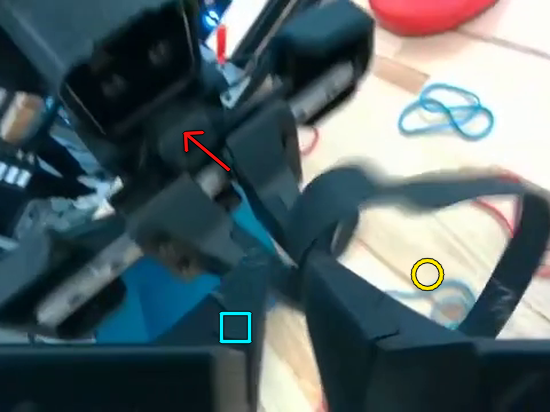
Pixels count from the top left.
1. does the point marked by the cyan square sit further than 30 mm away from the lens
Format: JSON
{"estimate": true}
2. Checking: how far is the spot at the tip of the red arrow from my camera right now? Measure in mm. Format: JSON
{"estimate_mm": 141}
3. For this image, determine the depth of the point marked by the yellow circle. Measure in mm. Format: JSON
{"estimate_mm": 314}
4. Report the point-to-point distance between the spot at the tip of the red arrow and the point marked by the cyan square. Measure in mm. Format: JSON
{"estimate_mm": 96}
